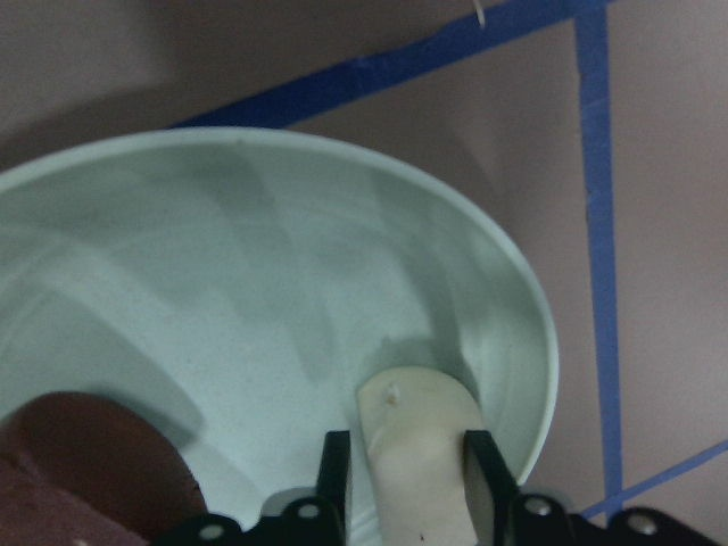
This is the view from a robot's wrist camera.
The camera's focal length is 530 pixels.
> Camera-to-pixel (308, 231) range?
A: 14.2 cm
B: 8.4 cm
A: 14.2 cm
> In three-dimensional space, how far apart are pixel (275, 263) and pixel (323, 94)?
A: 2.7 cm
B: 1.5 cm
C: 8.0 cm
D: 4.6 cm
D: 4.6 cm
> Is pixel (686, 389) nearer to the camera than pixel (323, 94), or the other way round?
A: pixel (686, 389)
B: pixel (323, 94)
B: pixel (323, 94)
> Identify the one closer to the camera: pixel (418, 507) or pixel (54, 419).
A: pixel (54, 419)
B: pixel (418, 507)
A: pixel (54, 419)
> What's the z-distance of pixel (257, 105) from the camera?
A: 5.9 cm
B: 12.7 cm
B: 12.7 cm
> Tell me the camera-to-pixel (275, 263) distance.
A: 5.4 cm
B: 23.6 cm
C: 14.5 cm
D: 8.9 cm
C: 14.5 cm
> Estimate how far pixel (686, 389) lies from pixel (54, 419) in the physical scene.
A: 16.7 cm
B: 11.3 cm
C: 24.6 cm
C: 24.6 cm
